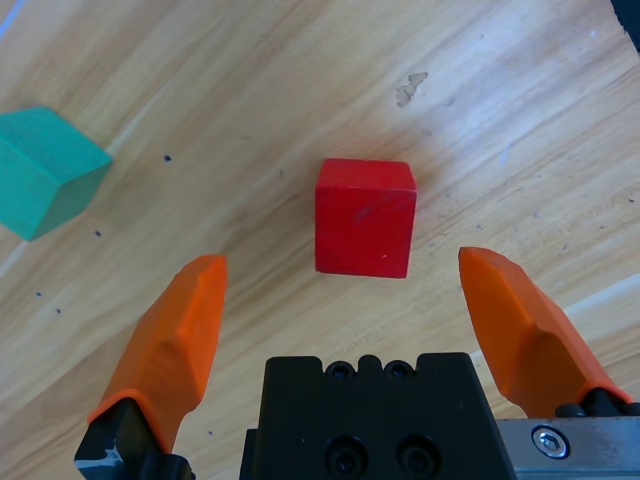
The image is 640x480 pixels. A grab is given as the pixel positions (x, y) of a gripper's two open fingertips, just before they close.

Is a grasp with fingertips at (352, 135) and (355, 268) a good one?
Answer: Yes

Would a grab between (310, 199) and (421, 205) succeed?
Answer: Yes

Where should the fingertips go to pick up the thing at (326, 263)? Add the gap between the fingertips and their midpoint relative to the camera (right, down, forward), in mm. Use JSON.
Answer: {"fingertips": [[300, 204], [430, 210]], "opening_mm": 61, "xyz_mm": [22, -17, 186]}

